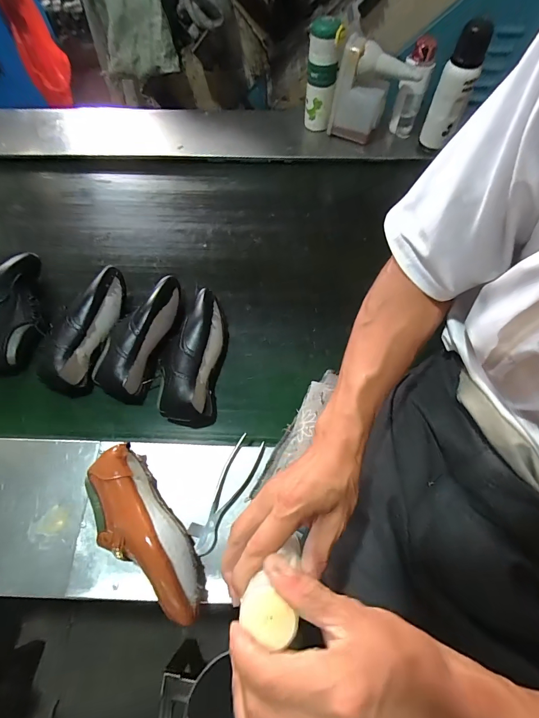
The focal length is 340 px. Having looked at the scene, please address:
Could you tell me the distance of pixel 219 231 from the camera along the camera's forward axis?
838 mm

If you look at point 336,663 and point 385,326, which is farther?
point 385,326

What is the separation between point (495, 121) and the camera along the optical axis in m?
0.245

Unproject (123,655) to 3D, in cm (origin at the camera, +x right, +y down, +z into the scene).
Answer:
(-46.1, 93.5, 107.9)

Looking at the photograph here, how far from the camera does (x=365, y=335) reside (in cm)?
36.9

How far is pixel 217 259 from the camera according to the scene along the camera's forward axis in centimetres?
79.8

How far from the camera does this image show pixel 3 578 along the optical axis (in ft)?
1.635

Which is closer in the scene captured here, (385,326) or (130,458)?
(385,326)

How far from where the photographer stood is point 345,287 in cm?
75.0

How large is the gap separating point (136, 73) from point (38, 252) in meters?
0.775

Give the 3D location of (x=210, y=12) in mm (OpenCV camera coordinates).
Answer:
(-168, -992, 980)

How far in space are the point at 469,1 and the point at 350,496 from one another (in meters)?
1.177

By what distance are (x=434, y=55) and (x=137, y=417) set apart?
1064 millimetres

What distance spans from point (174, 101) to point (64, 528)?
1.395 m

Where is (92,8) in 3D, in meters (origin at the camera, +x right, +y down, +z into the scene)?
(-0.658, -1.302, 1.272)

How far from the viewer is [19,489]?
1.810 feet

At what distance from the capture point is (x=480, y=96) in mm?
954

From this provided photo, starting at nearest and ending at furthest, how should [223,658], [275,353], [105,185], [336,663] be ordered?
[336,663]
[275,353]
[223,658]
[105,185]

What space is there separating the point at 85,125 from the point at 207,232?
1.878 feet

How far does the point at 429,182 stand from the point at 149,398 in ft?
1.831

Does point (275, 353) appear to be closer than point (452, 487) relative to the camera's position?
No

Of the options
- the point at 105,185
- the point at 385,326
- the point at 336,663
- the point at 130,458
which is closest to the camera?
the point at 336,663

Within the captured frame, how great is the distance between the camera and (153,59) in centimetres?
109.3
